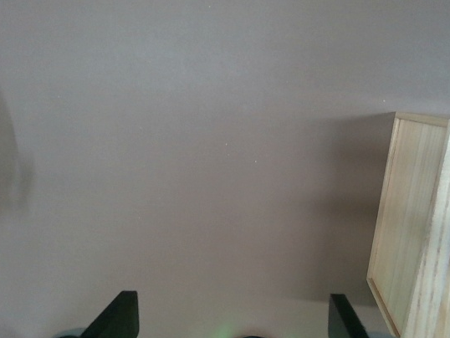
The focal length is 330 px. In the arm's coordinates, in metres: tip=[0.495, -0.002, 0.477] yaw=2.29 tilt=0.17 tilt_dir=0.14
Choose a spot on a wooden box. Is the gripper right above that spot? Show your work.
Wooden box: at (444, 274)
Spot straight below the gripper: (272, 164)
Gap right in the picture ≈ 0.243 m
Gap up in the picture ≈ -0.121 m
Picture right, in the arm's axes = (cos(yaw), sin(yaw)) = (cos(2.29), sin(2.29)) = (-0.659, 0.752)
Picture up, in the arm's axes = (-sin(yaw), cos(yaw)) = (-0.752, -0.659)
Move = gap right × picture right + gap up × picture up = 0.243 × (-0.659, 0.752) + (-0.121) × (-0.752, -0.659) = (-0.069, 0.262) m
New position = tip + move = (0.495, -0.002) + (-0.069, 0.262) = (0.426, 0.260) m
Length of the move = √((-0.069)² + 0.262²) = 0.271 m
Lined up (within 0.02 m)? 0.271 ≥ 0.02, so no
